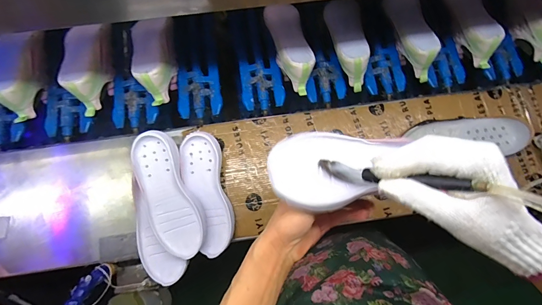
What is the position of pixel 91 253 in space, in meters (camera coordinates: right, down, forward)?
(-0.333, 0.188, 0.624)

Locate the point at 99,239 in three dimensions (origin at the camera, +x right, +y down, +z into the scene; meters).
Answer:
(-0.323, 0.162, 0.628)

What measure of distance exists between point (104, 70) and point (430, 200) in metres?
0.659

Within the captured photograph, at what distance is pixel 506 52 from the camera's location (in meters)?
0.675

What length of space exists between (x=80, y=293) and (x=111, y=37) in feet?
1.632

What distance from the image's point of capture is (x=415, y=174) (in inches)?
10.74

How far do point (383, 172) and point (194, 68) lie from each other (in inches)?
21.32

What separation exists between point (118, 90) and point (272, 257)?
0.545 meters

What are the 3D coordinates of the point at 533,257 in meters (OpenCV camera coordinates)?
(0.209, 0.084, 0.241)

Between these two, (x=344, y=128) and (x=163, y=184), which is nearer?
(x=163, y=184)

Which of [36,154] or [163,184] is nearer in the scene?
[163,184]

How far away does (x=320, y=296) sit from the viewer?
44.0cm

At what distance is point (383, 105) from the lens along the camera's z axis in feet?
2.116

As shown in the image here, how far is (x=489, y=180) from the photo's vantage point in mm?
237

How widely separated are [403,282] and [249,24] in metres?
0.592

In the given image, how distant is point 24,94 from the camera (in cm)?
64.4

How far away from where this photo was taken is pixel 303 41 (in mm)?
646

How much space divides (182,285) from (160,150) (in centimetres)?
77.9

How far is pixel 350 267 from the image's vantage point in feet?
1.538

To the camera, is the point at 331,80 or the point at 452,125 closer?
the point at 452,125

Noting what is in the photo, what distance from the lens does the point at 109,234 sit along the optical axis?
62.5cm
